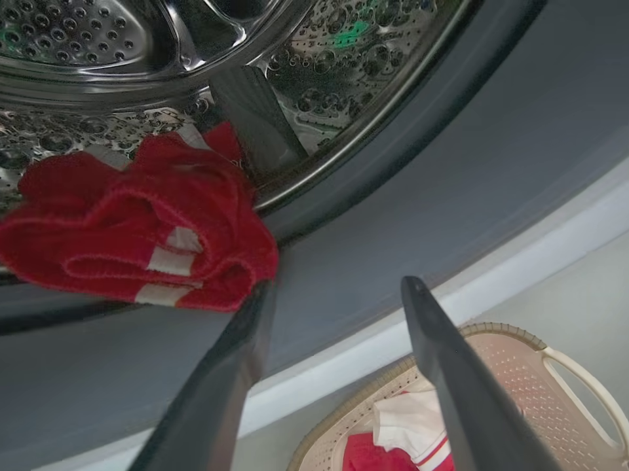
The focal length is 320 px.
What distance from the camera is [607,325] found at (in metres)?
0.379

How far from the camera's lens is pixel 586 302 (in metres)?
0.392

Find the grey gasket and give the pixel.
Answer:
(401, 144)

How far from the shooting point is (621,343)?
0.368 m

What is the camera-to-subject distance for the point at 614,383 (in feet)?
1.152

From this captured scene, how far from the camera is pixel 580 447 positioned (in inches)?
9.48

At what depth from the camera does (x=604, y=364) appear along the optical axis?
36.1cm

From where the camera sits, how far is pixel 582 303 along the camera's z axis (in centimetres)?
39.2
